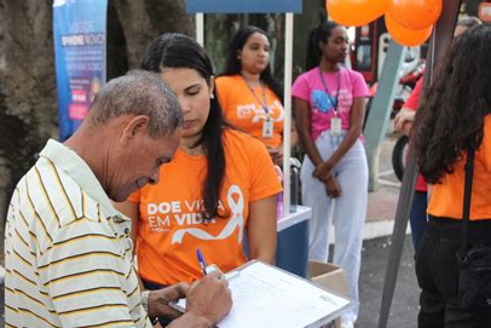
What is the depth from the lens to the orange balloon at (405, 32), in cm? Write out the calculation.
Opposite edges: (384, 20), (431, 33)
Actual size across the view ≈ 24.6 cm
Size in pixels = √((431 − 384)² + (33 − 20)²) = 49 px
Focal length ≈ 680 px
Distance = focal length × actual size ÷ size in pixels = 680 × 24.6 ÷ 49 = 341.4 cm
